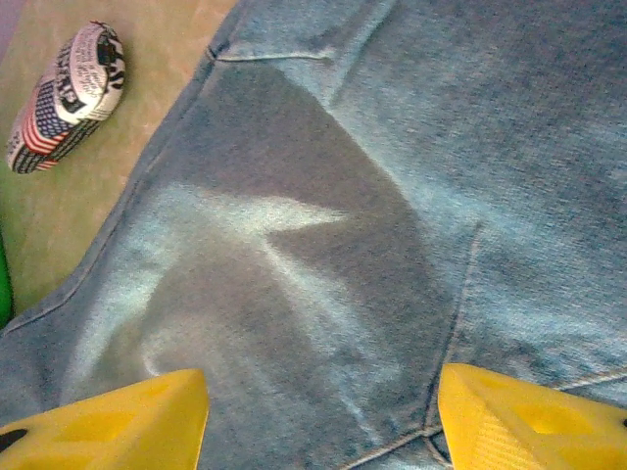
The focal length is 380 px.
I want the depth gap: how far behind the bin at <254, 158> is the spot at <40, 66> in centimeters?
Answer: Bin not visible
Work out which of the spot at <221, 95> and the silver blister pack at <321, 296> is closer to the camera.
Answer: Silver blister pack not found
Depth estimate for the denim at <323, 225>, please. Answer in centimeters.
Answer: 17.1
